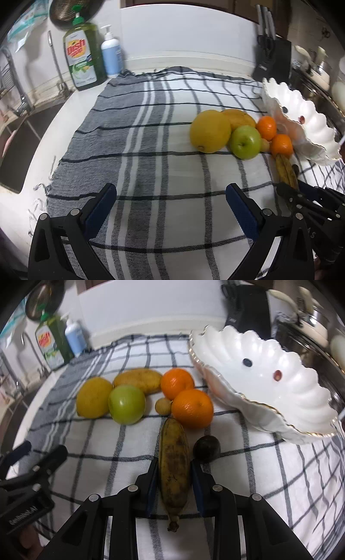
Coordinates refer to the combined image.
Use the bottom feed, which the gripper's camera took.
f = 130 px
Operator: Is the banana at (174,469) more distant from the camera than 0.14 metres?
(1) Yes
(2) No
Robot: (2) No
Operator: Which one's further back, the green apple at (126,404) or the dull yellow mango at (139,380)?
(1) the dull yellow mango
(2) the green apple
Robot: (1) the dull yellow mango
